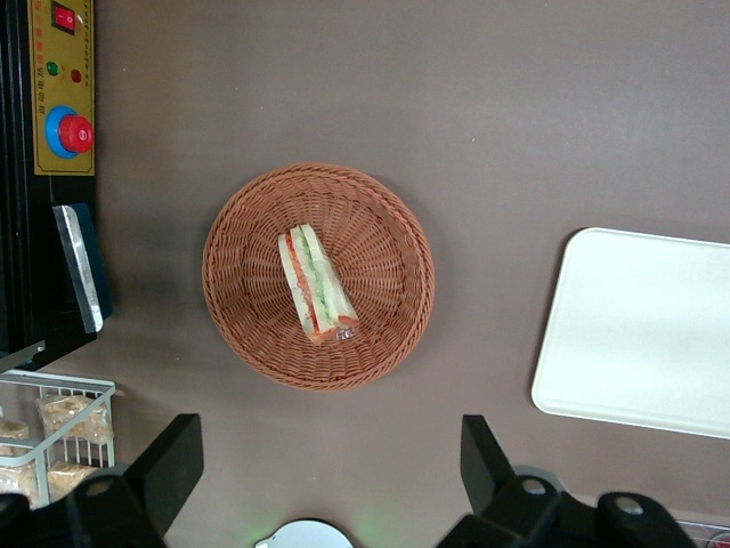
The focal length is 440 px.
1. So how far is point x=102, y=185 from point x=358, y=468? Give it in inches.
Around 21.7 inches, point to point.
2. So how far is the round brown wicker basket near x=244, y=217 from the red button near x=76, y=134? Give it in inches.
Around 8.1 inches, point to point.
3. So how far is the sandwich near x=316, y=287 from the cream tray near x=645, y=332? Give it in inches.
Around 17.3 inches, point to point.
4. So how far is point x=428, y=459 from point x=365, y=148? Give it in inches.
Around 18.1 inches, point to point.
